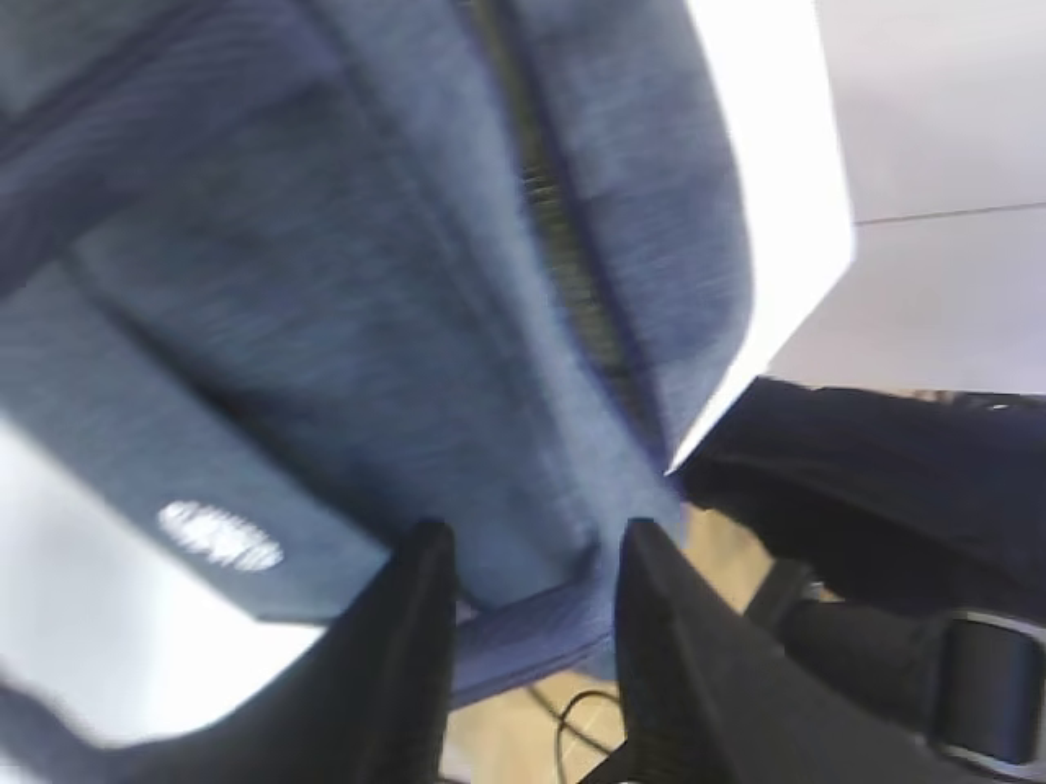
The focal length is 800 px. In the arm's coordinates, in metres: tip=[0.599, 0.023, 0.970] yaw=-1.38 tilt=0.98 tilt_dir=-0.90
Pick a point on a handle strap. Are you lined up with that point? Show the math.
Handle strap: pixel (523, 629)
Spot straight below the gripper: (7, 492)
Offset right in the image: about 0.008 m
Offset up in the image: about -0.008 m
Image right, in the arm's axes = (cos(yaw), sin(yaw)) = (cos(-1.38), sin(-1.38)) = (0.190, -0.982)
Image up, in the arm's axes = (-sin(yaw), cos(yaw)) = (0.982, 0.190)
Move = offset right * image right + offset up * image up = 0.008 * (0.190, -0.982) + (-0.008) * (0.982, 0.190) = (-0.006, -0.009) m
Target = tip + move = (0.599, 0.023) + (-0.006, -0.009) = (0.593, 0.014) m
Length of the move = sqrt((-0.006)^2 + (-0.009)^2) = 0.011 m
Lined up (within 0.02 m)? 0.011 < 0.02, so yes
